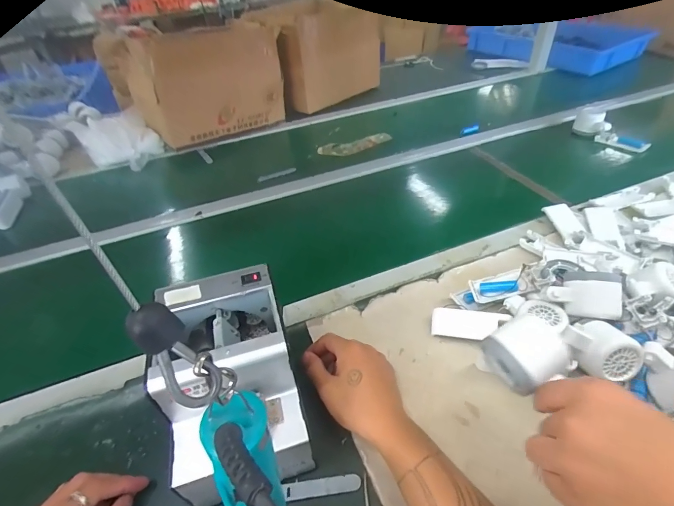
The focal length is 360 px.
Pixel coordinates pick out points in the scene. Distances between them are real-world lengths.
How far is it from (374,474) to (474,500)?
0.343ft

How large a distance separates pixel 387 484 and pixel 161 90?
93.2 centimetres

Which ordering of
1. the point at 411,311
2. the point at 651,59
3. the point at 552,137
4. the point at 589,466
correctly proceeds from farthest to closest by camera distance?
the point at 651,59, the point at 552,137, the point at 411,311, the point at 589,466

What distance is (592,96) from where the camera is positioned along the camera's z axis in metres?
1.321

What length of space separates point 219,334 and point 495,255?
45.3 cm

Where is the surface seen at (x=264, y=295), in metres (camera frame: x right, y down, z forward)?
(-0.078, 0.046, 0.387)

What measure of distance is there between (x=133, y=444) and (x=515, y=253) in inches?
23.45

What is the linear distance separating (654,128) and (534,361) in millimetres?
1772

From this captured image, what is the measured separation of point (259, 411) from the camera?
0.181 metres

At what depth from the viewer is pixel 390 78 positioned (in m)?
1.330

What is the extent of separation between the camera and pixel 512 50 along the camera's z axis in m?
1.494

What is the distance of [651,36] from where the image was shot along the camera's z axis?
1.323m

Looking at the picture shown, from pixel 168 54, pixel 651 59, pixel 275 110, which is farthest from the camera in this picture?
pixel 651 59

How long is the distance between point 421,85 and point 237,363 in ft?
4.246

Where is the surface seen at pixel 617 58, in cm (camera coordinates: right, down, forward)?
(104.9, -72.9, 135.6)

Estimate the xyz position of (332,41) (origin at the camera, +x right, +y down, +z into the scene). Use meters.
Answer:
(-0.015, -0.645, 1.106)

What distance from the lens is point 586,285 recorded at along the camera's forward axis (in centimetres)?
42.9

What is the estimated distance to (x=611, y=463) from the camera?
0.218 m

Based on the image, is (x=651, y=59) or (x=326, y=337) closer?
(x=326, y=337)

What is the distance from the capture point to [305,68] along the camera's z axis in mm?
1063

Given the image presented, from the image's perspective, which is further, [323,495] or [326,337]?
[326,337]

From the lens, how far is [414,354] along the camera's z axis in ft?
1.574

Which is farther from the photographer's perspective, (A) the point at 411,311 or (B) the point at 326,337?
(A) the point at 411,311
